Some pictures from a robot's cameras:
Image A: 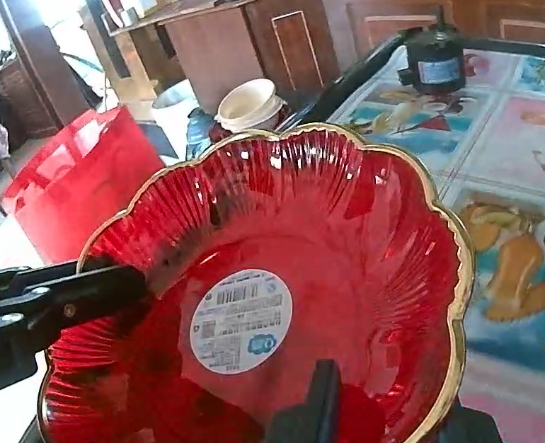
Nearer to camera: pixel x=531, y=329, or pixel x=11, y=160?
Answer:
pixel x=531, y=329
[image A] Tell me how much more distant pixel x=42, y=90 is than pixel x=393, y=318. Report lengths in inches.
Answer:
around 120.1 inches
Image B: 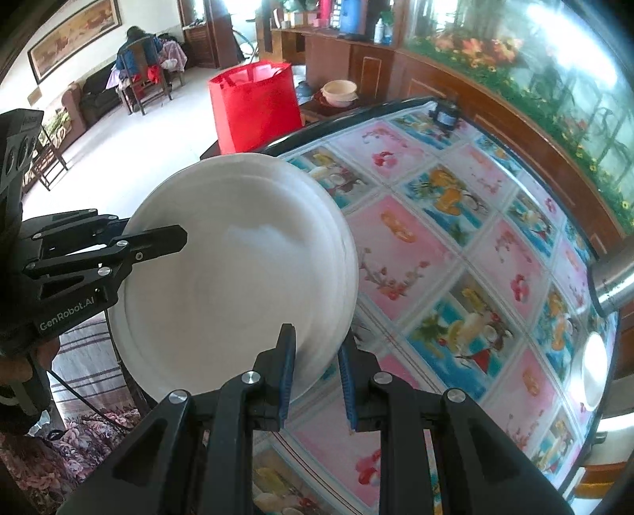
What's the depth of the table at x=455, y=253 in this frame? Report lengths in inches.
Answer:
around 10.9 inches
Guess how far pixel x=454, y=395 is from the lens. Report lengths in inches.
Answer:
around 2.5 inches
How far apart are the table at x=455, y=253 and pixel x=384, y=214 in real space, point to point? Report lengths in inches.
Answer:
around 4.3 inches
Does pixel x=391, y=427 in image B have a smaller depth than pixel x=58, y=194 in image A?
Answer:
yes
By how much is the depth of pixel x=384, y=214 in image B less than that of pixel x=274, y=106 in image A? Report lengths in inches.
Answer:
25.9 inches
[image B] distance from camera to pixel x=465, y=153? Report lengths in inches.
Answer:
around 14.9 inches
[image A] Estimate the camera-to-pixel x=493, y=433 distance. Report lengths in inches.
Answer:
around 2.9 inches
